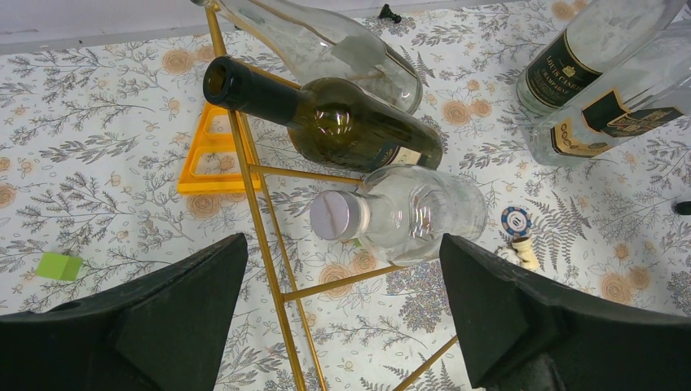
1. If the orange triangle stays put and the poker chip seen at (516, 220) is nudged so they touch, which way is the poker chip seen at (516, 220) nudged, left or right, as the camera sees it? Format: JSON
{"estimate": "left"}
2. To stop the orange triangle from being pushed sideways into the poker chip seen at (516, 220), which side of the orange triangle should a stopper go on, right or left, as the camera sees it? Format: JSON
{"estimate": "right"}
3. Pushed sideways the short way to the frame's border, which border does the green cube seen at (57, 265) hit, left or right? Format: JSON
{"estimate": "left"}
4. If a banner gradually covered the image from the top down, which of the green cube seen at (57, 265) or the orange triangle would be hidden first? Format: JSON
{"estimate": "the orange triangle"}
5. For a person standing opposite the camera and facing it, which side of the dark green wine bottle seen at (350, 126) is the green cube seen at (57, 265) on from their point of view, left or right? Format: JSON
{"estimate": "right"}
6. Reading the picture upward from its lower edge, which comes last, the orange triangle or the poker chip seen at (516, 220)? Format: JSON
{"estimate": "the orange triangle"}
